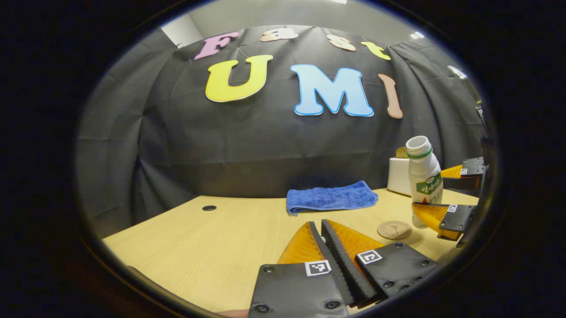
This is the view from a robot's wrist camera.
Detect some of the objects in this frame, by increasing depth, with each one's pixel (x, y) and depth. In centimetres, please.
1. white box: [399, 181]; 45.9 cm
2. blue towel: [358, 195]; 46.5 cm
3. blue letter M: [347, 81]; 53.8 cm
4. yellow letter U: [218, 89]; 55.4 cm

